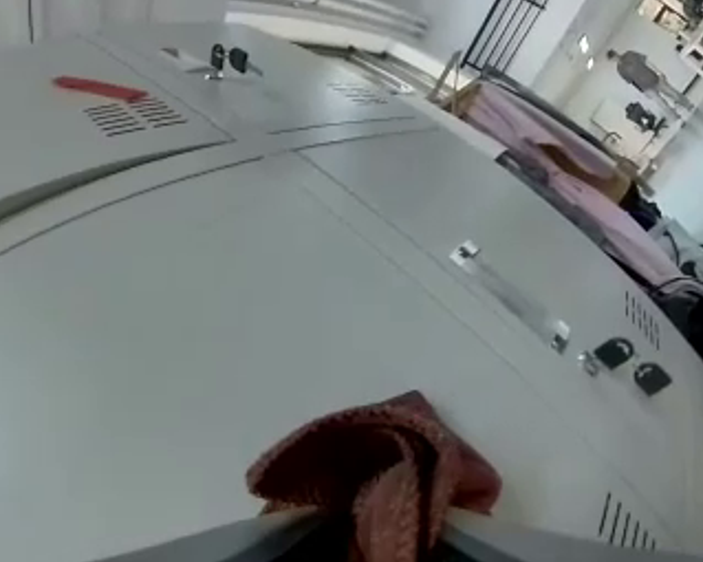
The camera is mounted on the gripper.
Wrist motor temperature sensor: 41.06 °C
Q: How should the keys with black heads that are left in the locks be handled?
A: They should be gripped by the black heads and turned gently, without bending or forcing them.
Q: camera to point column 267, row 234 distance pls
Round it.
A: 7 inches
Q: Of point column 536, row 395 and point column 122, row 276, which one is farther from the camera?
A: point column 536, row 395
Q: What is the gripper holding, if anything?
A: The gripper is holding a folded, reddish-brown cloth.
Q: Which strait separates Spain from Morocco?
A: The Strait of Gibraltar separates Spain from Morocco.
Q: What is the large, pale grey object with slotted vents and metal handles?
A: A cabinet
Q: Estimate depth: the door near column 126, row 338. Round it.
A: 5 inches
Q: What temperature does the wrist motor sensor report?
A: The wrist motor sensor reports a temperature of 41.06 °C.
